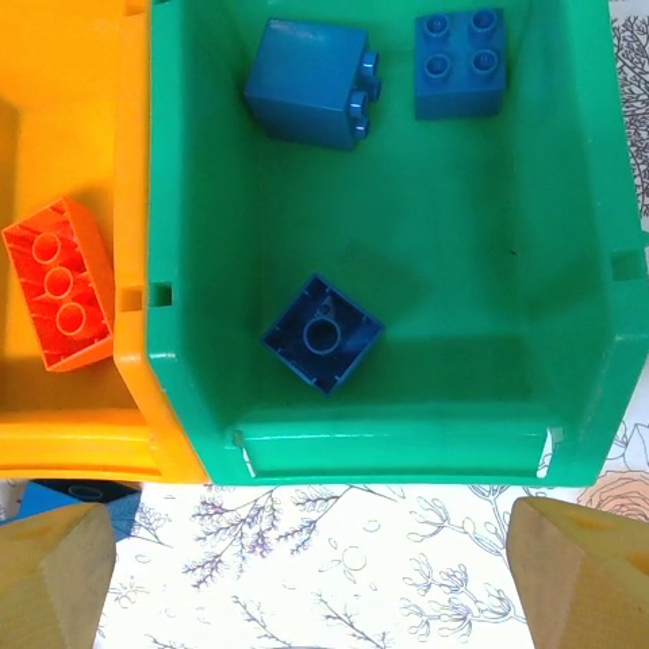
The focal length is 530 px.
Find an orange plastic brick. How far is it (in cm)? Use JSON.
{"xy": [61, 262], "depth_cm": 21.2}
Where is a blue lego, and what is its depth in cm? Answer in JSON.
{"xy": [314, 84], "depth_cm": 18.6}
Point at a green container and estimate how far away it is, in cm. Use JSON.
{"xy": [487, 237], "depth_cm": 19.8}
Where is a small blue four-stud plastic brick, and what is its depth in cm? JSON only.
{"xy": [460, 75], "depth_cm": 18.8}
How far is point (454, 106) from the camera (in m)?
0.196
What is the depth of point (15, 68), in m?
0.216
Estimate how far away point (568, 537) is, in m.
0.074
